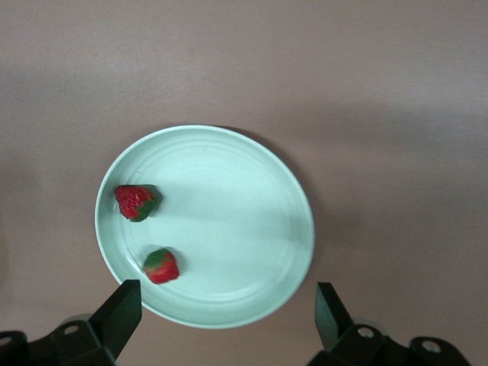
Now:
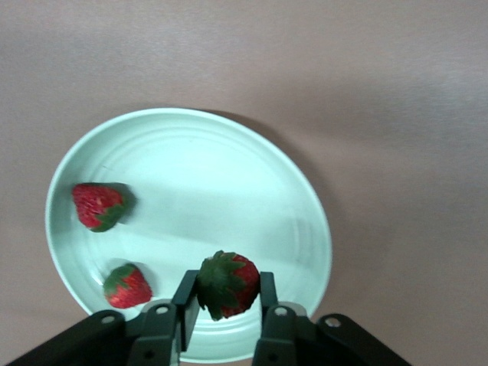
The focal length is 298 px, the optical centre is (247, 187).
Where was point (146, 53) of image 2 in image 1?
[170, 87]
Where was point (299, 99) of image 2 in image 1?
[284, 115]
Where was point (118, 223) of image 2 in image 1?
[148, 217]
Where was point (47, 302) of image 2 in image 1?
[87, 287]
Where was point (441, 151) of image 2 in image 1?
[392, 149]
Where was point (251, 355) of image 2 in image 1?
[257, 319]
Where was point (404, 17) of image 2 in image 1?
[355, 55]
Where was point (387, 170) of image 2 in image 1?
[353, 165]
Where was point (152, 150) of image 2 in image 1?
[175, 158]
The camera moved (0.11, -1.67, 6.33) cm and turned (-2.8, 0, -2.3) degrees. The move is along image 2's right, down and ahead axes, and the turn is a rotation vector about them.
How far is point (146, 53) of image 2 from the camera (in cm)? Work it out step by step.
Match in image 1: (170, 87)
Lens distortion: small
With the camera's turn undone = (170, 87) rotated by (2.8, 0, 2.3) degrees = (173, 67)
Disparity in x = 173 - 146 = 27 px
Pixels from centre = 173 - 247 = -74 px
Depth = (focal length * move right - pixels from centre * move ahead) / disparity = (298 * 0.11 - (-74) * 6.33) / 27 = (32.78 - (-468.42)) / 27 = 501.2 / 27 = 18.6 cm
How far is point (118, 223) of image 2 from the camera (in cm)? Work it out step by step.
Match in image 1: (148, 217)
Lens distortion: small
With the camera's turn undone = (148, 217) rotated by (2.8, 0, 2.3) degrees = (148, 198)
Disparity in x = 148 - 118 = 30 px
Pixels from centre = 148 - 247 = -99 px
Depth = (focal length * move right - pixels from centre * move ahead) / disparity = (298 * 0.11 - (-99) * 6.33) / 30 = (32.78 - (-626.67)) / 30 = 659.45 / 30 = 22.0 cm
